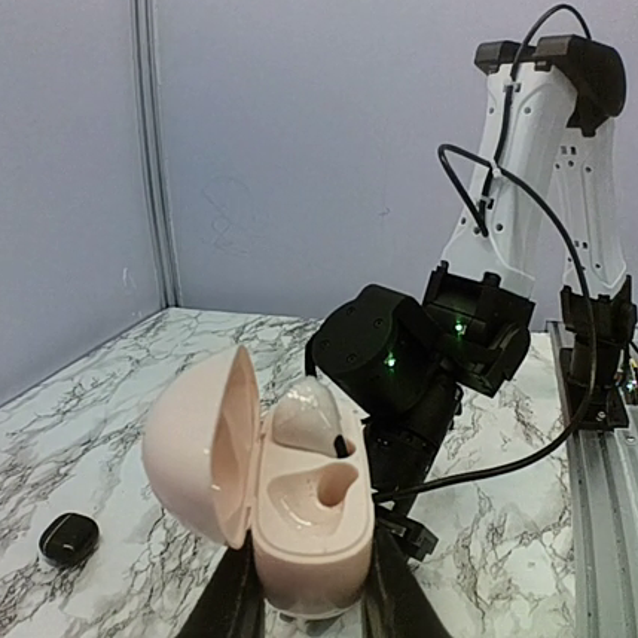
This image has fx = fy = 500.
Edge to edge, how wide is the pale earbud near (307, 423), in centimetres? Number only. 1.3
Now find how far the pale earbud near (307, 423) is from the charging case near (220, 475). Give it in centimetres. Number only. 2.3
